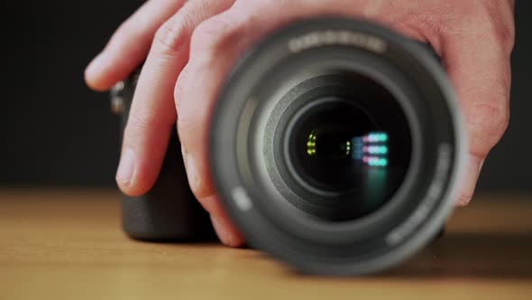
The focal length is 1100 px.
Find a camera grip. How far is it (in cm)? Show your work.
Pixel: (164, 194)
Opposite edges: (126, 80), (178, 239)
Apparent size = sqrt((178 - 126)^2 + (239 - 80)^2) = 167 px
Physical size ≈ 6.7 cm
Distance from the camera = focal length * physical size / apparent size = 1100 * 6.7 / 167 = 44.1 cm
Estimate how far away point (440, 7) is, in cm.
42.1
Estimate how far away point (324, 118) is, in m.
0.402
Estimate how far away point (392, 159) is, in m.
0.369
